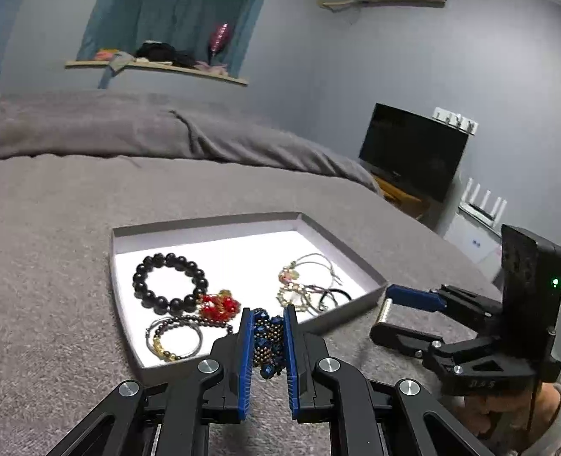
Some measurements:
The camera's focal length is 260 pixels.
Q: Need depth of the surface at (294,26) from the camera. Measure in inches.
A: About 78.4 in
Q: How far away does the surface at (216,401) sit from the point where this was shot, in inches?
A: About 2.5 in
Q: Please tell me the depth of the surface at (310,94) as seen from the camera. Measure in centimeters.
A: About 247.6 cm
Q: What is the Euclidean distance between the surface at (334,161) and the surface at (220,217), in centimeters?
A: About 67.6 cm
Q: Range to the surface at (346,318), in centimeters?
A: About 27.4 cm
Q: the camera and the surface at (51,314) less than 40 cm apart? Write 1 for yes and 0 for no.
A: 1
